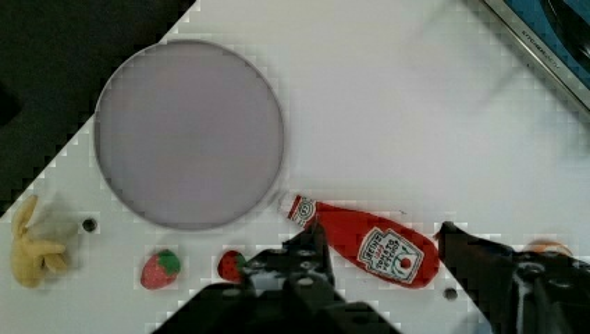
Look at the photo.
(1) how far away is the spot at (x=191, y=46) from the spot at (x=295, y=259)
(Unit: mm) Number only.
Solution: 499
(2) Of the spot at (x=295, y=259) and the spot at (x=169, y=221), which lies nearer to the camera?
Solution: spot at (x=295, y=259)
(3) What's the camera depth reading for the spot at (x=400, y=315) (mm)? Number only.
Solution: 574
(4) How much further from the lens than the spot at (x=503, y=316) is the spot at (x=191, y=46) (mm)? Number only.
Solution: 438
